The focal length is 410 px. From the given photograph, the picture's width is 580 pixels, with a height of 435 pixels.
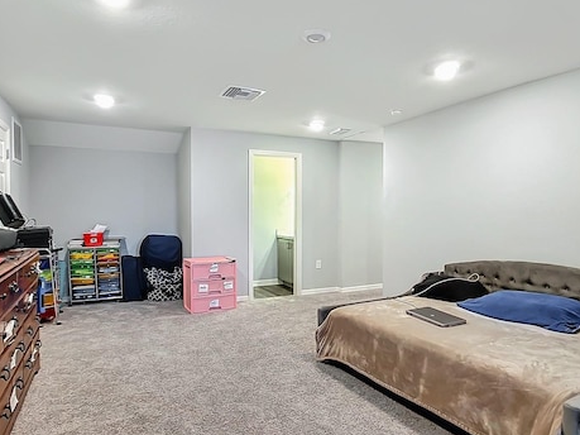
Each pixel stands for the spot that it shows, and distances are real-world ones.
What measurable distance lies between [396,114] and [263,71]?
2.02 meters

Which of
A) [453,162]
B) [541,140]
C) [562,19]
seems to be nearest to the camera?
[562,19]

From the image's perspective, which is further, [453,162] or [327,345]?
[453,162]

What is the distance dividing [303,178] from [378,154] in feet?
4.65

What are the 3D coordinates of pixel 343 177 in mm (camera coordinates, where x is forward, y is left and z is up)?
(6473, -863, 648)

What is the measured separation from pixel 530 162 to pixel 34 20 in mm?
3885

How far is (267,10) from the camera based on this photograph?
2.30 metres

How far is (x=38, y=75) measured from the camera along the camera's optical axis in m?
3.49

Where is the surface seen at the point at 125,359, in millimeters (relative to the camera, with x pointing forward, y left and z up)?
(3635, 1430, -1238)

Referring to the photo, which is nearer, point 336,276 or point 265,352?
point 265,352

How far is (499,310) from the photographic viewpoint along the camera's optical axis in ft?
10.1

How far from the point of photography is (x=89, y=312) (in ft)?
17.4

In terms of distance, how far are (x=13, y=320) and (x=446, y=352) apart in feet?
8.32

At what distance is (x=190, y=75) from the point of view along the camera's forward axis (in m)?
3.43

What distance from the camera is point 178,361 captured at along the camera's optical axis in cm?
359

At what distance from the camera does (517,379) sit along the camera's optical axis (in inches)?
80.3

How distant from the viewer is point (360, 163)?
6604mm

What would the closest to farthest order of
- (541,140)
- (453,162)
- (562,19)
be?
(562,19) → (541,140) → (453,162)

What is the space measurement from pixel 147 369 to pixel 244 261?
2.67 meters

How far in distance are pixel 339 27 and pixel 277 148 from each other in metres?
3.63

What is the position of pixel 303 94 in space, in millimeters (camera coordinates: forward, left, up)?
(3920, -141, 1207)

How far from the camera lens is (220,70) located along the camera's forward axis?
329 centimetres

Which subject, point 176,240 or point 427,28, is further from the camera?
point 176,240
